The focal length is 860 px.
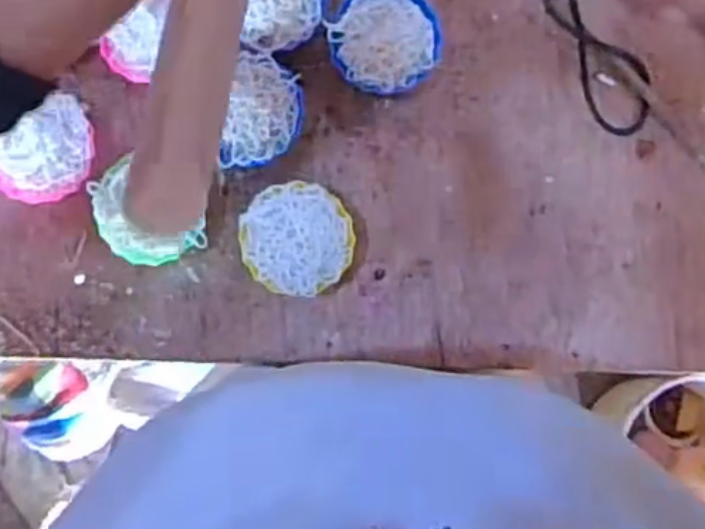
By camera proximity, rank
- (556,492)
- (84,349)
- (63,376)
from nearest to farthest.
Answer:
(556,492), (84,349), (63,376)

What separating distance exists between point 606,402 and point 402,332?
86.9cm

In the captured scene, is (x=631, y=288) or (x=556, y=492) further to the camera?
(x=631, y=288)

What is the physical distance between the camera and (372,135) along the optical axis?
502mm

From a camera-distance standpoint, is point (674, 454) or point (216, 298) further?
point (674, 454)

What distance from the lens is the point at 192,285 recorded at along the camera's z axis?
0.489 meters

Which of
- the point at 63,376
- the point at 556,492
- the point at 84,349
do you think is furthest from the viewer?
the point at 63,376

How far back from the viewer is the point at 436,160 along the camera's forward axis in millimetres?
501

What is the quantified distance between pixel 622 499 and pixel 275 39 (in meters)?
0.303

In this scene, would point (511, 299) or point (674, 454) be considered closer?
point (511, 299)

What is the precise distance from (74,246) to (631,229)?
1.043 feet

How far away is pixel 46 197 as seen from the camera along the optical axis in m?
0.464

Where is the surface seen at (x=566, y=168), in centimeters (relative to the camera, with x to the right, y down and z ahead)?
(12.2, -5.6, 50.1)

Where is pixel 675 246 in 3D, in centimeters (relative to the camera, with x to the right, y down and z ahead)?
(18.2, -1.1, 50.0)

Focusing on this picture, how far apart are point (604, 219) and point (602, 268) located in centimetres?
2.8

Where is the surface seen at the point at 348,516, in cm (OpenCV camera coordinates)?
(-0.2, 8.7, 30.2)

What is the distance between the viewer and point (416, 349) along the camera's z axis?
1.608 ft

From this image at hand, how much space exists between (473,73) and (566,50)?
0.054 metres

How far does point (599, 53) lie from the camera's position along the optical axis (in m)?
0.506

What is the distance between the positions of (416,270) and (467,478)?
0.649 ft

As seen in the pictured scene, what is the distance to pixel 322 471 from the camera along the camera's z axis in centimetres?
32.2

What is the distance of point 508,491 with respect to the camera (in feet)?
0.982

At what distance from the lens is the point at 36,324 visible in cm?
48.3
